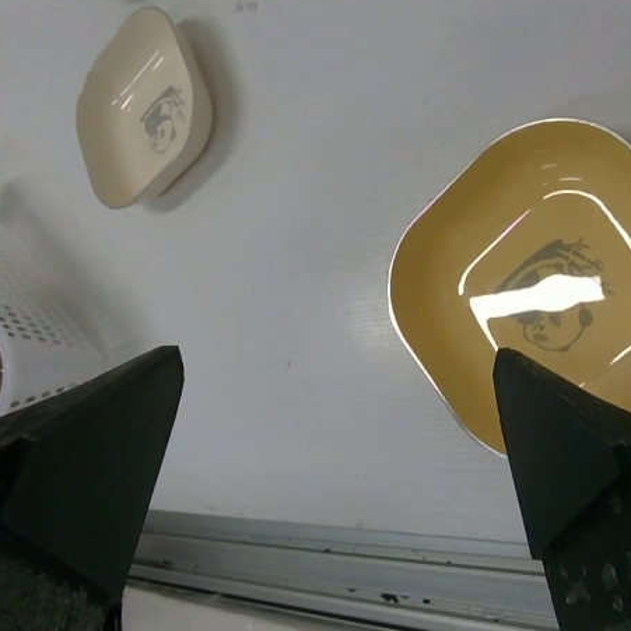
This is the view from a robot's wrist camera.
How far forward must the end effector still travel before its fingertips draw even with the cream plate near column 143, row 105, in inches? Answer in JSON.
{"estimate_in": 14.0}
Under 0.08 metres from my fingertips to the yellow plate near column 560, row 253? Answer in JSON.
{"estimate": false}
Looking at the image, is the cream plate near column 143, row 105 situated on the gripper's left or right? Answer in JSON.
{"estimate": "left"}
